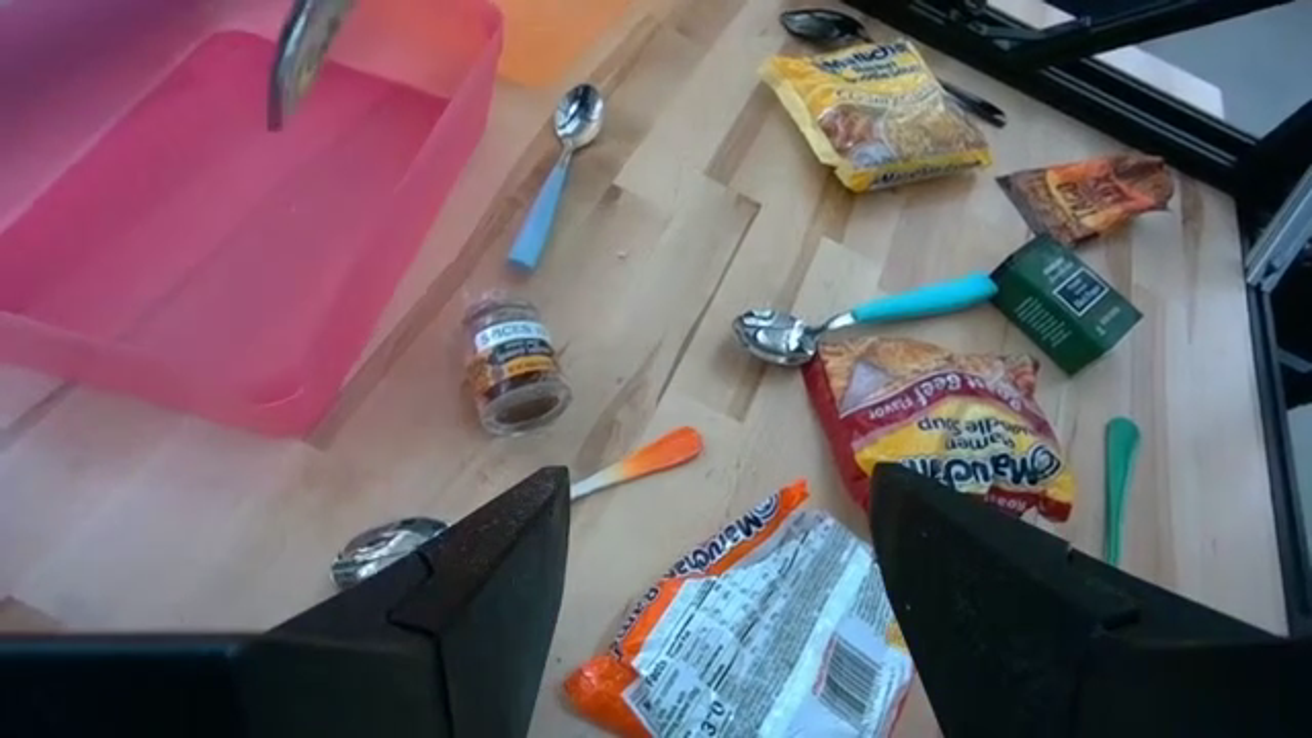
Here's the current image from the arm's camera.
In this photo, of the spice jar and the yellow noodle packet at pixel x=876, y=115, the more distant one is the yellow noodle packet.
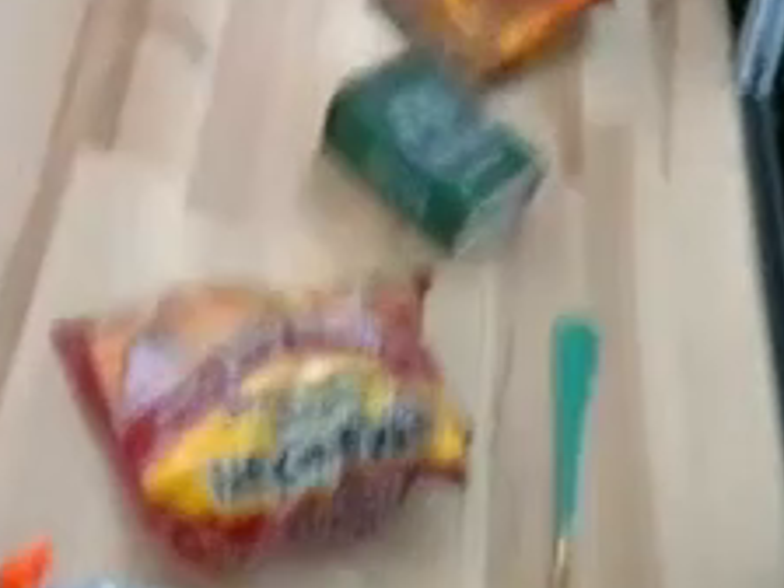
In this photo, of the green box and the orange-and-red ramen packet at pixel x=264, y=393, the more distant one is the green box.
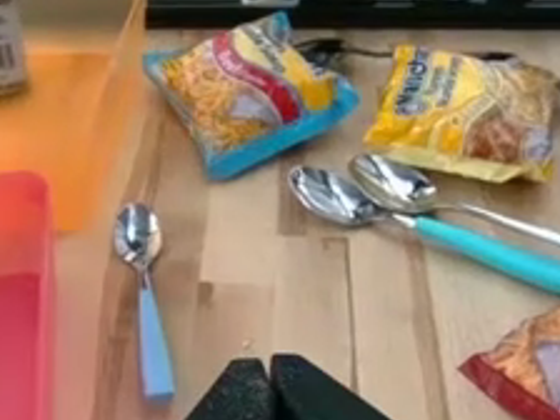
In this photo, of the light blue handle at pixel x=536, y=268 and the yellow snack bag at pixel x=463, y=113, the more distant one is the yellow snack bag.
